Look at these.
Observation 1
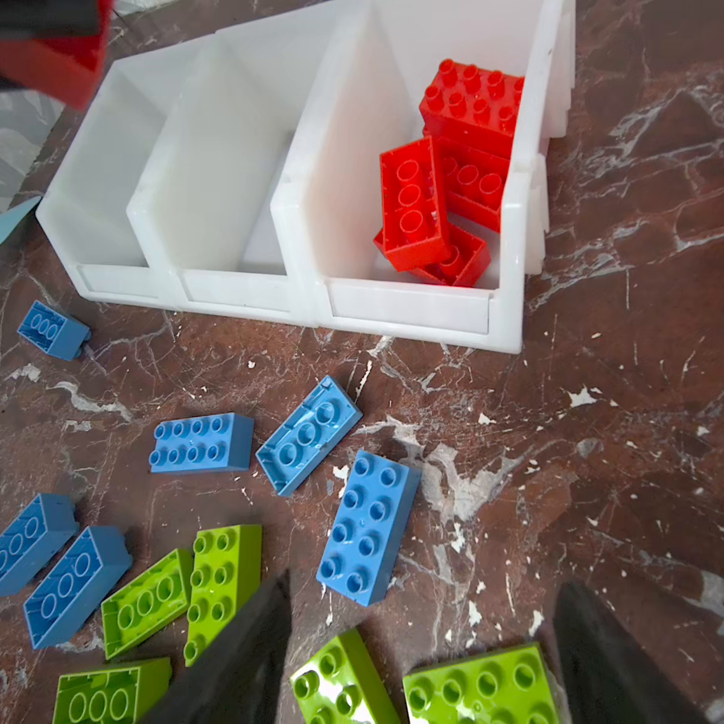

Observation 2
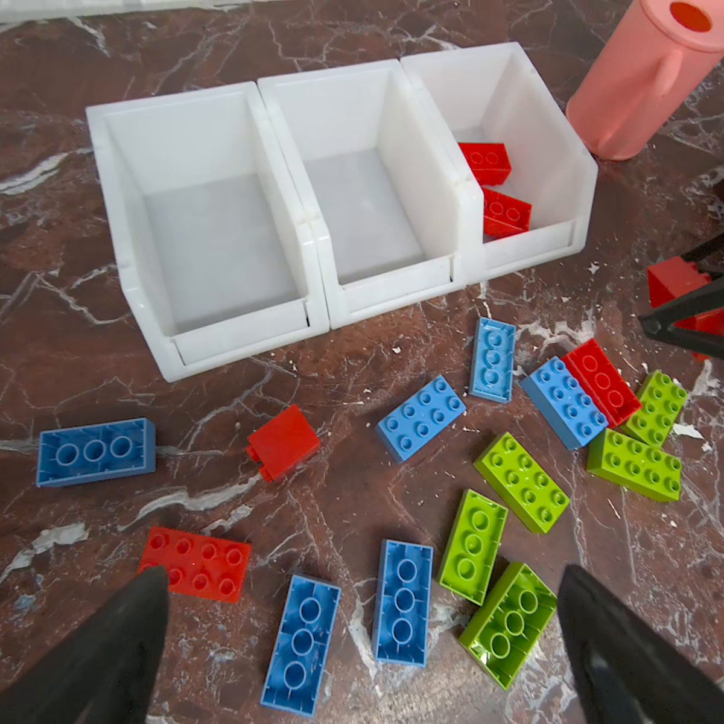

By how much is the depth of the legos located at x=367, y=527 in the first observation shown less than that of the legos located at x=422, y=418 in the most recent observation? 99 mm
